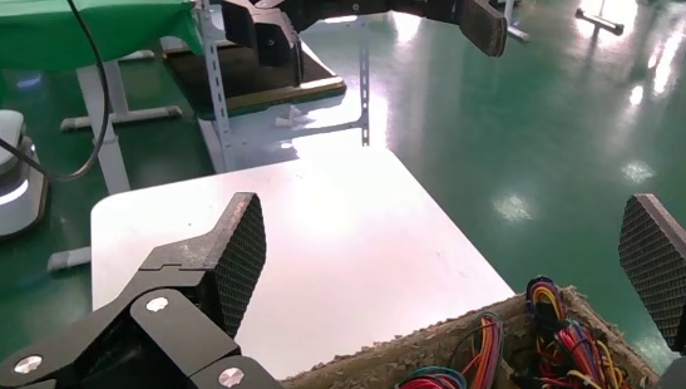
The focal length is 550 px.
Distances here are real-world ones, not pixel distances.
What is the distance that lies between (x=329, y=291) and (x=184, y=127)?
1711 mm

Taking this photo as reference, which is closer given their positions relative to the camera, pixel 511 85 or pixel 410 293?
pixel 410 293

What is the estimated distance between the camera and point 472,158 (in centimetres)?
230.4

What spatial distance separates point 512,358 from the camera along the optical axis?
44.2 centimetres

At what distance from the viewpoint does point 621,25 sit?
3523mm

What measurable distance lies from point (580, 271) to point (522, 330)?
4.784ft

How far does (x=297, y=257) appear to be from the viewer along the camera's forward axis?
0.867m

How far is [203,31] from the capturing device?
1.377 metres

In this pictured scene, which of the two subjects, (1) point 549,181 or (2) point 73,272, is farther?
(1) point 549,181

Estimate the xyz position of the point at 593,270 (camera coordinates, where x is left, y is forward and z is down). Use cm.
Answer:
(-83.3, 174.1, 25.3)

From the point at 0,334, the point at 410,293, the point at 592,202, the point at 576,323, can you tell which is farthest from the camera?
the point at 592,202

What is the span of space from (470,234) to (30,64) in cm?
137.8

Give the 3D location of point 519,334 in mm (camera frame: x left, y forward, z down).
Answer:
(-147, 443, 116)

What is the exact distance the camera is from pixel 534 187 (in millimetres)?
2119

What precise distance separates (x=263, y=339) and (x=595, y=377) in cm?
47.1

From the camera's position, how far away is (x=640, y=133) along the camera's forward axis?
7.923 feet

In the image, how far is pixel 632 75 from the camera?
9.542 feet

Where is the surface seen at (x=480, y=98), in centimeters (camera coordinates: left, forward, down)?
(-71.3, 274.5, -49.4)

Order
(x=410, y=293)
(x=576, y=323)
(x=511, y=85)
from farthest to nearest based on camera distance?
(x=511, y=85) > (x=410, y=293) > (x=576, y=323)

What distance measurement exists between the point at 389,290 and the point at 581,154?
1814mm

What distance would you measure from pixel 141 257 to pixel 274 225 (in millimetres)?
206

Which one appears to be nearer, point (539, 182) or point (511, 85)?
point (539, 182)

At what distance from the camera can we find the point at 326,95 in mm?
1823
